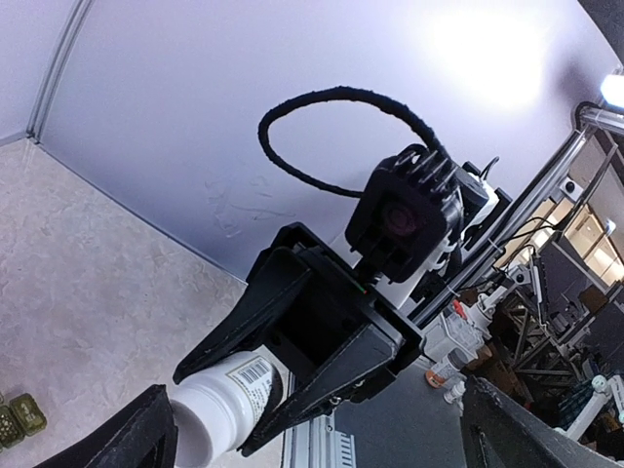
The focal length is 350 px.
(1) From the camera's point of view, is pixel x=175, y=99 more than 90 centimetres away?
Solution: No
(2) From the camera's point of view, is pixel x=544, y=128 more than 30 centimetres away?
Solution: Yes
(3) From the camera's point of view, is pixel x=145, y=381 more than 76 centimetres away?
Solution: No
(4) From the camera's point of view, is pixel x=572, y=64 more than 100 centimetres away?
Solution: No
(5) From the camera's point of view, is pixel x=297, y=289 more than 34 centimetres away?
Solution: No
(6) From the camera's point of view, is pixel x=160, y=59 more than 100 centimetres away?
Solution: No
